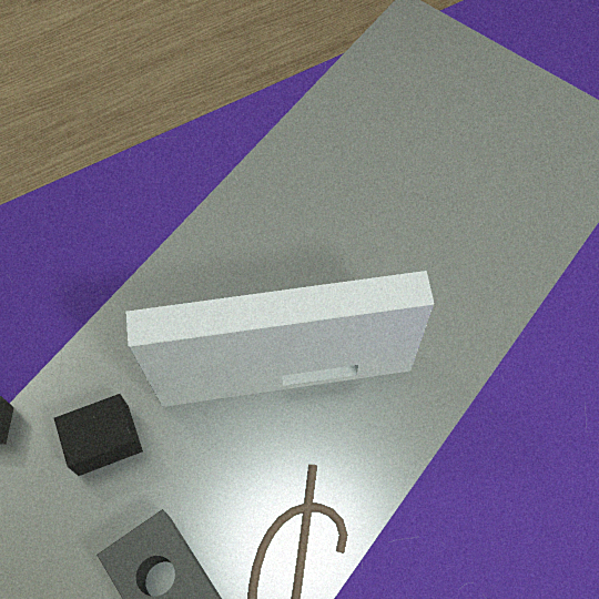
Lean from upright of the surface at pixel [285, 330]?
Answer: 1°.
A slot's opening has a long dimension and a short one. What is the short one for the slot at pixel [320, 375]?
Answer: 2 cm.
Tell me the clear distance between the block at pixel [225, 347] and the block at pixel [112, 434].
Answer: 2 cm.
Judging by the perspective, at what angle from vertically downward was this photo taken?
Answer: 24°.
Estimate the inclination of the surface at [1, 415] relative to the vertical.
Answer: 2°.
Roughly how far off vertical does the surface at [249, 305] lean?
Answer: 90°.
